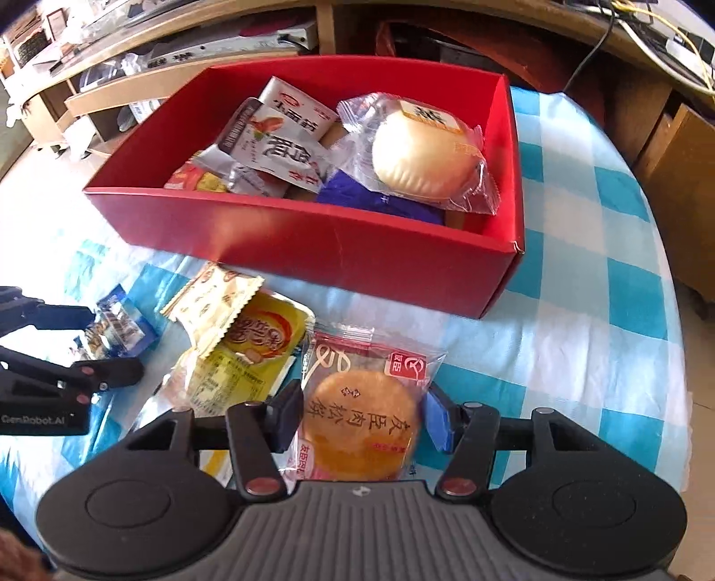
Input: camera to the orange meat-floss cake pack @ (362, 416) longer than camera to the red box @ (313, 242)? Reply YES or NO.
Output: NO
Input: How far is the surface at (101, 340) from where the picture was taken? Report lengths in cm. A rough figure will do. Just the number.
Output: 17
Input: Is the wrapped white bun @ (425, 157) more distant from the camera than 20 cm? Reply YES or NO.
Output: NO
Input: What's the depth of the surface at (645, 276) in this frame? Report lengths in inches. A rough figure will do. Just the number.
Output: 7
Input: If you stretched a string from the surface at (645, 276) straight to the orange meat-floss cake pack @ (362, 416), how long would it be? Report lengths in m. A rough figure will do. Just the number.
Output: 0.23
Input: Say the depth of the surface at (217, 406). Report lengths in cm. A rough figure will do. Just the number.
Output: 16
